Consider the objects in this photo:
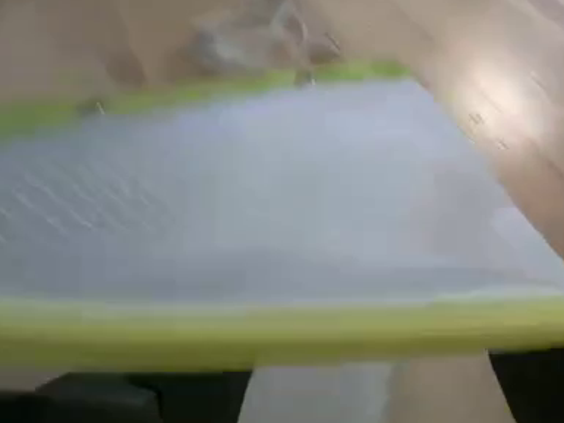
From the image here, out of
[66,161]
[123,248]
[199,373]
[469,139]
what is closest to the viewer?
[199,373]

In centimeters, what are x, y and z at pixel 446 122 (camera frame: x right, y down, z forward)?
(9.3, -5.1, 25.9)

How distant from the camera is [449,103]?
0.29 metres

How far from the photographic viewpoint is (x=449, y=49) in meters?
0.32

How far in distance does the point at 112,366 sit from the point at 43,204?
148 mm

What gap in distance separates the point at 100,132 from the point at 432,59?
0.698 feet

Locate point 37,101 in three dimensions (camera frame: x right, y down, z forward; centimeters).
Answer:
(-12.8, -5.8, 26.7)

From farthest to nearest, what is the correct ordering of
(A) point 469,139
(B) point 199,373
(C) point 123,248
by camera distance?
(A) point 469,139
(C) point 123,248
(B) point 199,373

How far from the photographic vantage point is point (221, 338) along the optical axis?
0.08 metres

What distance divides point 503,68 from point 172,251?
263 millimetres

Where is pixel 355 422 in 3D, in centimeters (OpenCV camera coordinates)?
(2.7, 7.8, 17.3)

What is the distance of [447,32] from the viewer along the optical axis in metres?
0.33

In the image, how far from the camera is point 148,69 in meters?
0.29

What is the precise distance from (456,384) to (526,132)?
17.0 centimetres

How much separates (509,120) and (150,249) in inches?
8.93

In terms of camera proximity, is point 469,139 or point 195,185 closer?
point 195,185

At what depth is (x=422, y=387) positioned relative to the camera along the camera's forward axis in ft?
0.59

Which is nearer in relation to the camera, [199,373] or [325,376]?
[199,373]

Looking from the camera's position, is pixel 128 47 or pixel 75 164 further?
pixel 128 47

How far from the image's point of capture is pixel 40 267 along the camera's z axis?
6.74 inches

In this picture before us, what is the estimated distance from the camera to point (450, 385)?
180 millimetres

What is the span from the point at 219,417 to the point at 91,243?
11.4 cm

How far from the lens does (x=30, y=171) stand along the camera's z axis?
210 mm
